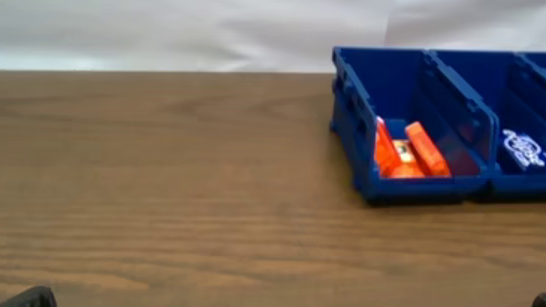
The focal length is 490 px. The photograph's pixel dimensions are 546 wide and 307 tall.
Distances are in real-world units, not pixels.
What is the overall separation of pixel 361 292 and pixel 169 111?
0.985 feet

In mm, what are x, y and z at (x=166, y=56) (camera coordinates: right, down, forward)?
(-132, -122, 607)

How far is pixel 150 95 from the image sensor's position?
0.56m

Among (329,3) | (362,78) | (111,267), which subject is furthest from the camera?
(329,3)

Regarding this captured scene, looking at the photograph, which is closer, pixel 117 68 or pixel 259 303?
pixel 259 303

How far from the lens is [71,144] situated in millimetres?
465

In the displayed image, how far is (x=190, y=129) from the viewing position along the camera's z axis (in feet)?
1.63

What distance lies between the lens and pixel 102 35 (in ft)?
1.93

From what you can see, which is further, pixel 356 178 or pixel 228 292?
pixel 356 178

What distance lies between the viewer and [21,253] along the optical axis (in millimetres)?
344

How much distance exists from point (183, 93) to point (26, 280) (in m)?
0.29

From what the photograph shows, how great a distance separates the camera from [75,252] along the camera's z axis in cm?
34.8

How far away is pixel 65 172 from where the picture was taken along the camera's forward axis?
1.400 feet

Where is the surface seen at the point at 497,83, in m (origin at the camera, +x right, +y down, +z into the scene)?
(0.243, -0.076, 0.516)

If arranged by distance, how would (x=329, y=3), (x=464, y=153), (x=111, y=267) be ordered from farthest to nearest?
1. (x=329, y=3)
2. (x=464, y=153)
3. (x=111, y=267)

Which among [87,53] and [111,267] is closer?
[111,267]

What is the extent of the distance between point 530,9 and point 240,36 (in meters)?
0.37

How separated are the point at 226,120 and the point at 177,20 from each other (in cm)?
15.4

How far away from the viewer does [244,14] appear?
0.58 metres

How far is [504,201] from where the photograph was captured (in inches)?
16.49

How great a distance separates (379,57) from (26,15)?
1.346 feet

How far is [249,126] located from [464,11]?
1.053ft

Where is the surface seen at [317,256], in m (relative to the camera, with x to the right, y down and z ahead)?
(0.033, 0.075, 0.353)
